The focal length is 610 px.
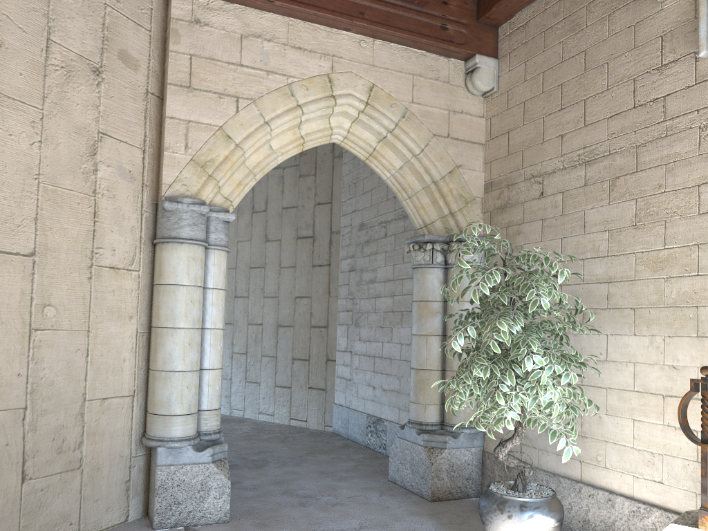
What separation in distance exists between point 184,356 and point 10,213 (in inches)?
43.4

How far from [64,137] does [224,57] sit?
106 centimetres

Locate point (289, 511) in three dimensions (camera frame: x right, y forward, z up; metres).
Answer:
(-0.38, 3.58, -1.28)

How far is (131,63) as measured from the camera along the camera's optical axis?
3310 mm

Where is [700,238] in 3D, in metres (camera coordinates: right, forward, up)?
(1.54, 2.73, 0.25)

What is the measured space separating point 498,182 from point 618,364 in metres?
1.52

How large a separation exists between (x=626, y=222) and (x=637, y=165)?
0.94 feet

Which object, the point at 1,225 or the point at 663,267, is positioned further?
the point at 663,267

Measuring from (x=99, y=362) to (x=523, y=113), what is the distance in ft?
9.52

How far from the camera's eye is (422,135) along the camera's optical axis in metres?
4.03

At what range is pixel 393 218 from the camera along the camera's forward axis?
17.8 ft

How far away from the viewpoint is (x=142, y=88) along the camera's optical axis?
3.38m

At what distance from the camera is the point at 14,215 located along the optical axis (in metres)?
2.68

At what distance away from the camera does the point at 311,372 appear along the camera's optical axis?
663 cm

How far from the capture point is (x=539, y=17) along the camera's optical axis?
3.79 meters

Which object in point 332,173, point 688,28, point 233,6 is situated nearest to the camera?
point 688,28

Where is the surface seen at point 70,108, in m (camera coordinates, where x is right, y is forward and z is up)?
(-1.37, 2.95, 0.89)

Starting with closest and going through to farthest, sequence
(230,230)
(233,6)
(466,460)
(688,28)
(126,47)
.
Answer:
1. (688,28)
2. (126,47)
3. (233,6)
4. (466,460)
5. (230,230)

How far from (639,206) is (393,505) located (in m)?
2.23

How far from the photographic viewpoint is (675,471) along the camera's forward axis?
278 cm

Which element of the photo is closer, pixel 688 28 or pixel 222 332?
pixel 688 28

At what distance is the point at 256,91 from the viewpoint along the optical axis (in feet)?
11.7
